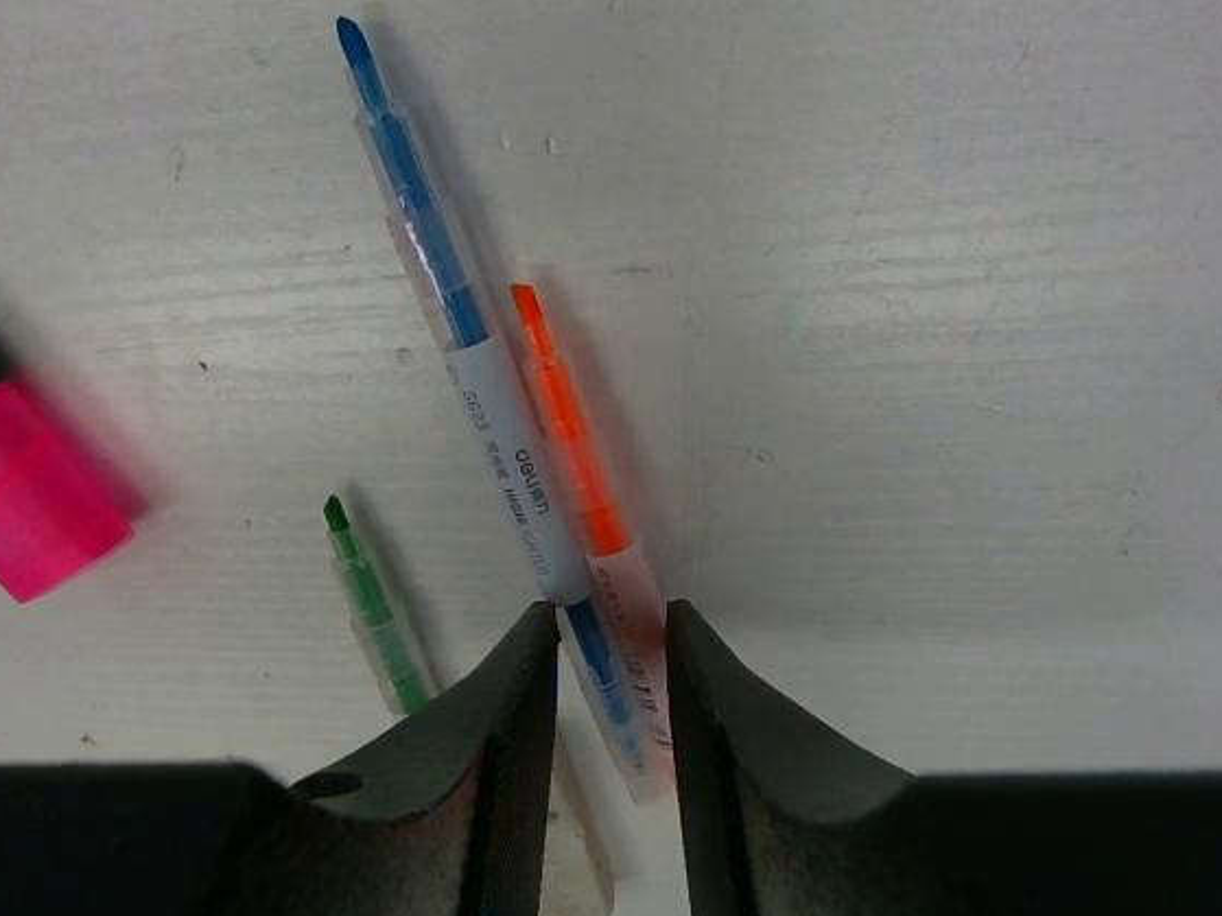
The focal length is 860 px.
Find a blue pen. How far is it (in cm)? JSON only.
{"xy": [484, 377], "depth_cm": 13.1}
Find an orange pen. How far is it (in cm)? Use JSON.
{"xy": [630, 595], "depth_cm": 15.2}
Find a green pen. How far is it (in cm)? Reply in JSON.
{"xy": [388, 646], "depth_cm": 15.9}
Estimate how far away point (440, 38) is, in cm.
11.4
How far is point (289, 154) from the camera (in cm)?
12.3
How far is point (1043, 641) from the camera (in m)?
0.156
